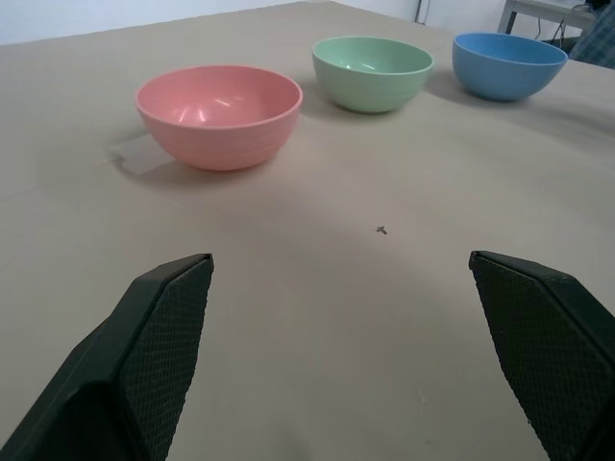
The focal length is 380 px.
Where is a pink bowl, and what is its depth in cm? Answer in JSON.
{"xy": [221, 117], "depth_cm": 35.4}
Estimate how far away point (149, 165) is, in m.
0.311
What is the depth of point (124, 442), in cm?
6.0
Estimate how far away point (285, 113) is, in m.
0.281
